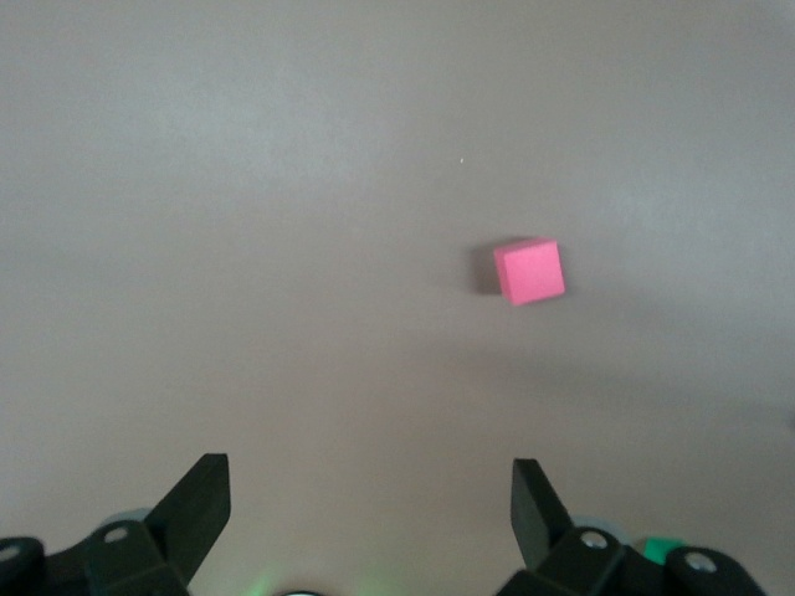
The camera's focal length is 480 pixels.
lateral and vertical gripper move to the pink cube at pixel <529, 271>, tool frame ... right by 5.9 inches / up by 2.6 inches
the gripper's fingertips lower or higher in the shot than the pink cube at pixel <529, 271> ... lower
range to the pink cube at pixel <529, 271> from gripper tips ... 16.0 inches
